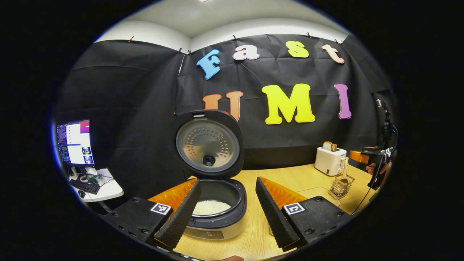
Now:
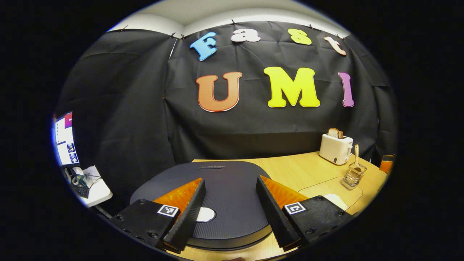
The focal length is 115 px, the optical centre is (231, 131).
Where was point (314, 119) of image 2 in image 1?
[309, 133]
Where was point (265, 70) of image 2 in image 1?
[263, 89]
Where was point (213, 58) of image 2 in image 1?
[217, 77]
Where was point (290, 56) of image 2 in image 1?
[287, 72]
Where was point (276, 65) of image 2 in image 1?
[273, 83]
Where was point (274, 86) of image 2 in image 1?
[271, 104]
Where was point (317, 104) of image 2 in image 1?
[312, 119]
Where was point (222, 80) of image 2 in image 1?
[225, 99]
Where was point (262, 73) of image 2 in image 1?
[260, 92]
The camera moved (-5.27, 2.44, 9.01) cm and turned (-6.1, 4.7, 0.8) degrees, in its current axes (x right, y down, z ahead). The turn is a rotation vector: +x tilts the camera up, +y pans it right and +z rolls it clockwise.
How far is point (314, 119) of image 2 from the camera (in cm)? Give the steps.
Match in image 1: (309, 133)
Lens distortion: too large to triangulate
Depth by eye ≈ 55.8 cm
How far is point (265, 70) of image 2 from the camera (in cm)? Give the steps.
Match in image 1: (263, 89)
Lens distortion: too large to triangulate
Depth by eye ≈ 57.2 cm
